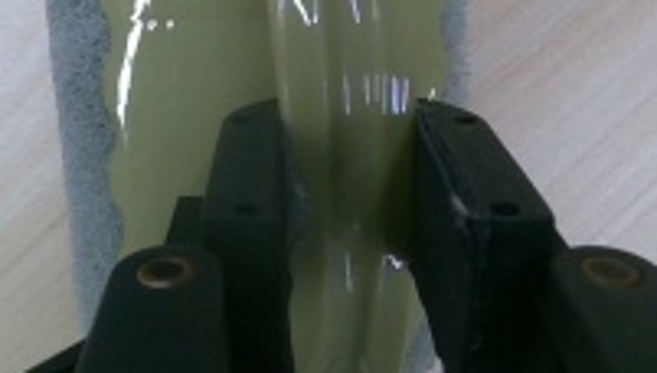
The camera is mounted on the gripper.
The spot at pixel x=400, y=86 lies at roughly 10.1 centimetres from the camera.
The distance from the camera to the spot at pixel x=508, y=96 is 19.8 centimetres.
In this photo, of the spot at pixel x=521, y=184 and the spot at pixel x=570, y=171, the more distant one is the spot at pixel x=570, y=171.
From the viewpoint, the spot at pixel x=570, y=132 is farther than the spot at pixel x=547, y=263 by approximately 12.5 centimetres.
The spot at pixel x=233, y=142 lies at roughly 9.1 centimetres from the camera.
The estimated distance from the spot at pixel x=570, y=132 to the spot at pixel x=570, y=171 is 1.1 centimetres.
